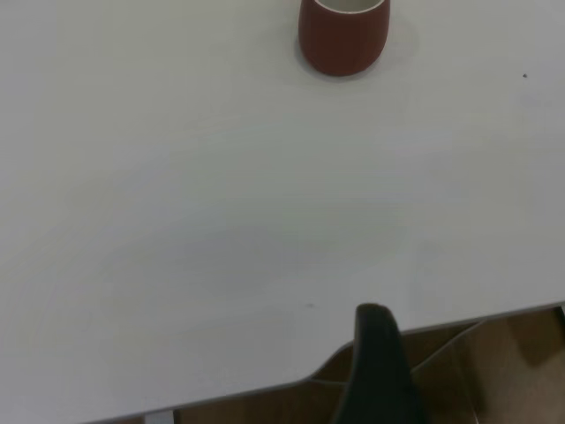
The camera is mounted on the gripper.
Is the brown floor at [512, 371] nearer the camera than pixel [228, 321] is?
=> no
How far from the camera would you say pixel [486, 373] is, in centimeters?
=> 137.4 cm
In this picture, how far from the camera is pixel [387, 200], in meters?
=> 0.523 m
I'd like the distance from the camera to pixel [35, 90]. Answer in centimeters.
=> 57.2 cm
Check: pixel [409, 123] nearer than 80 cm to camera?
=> yes
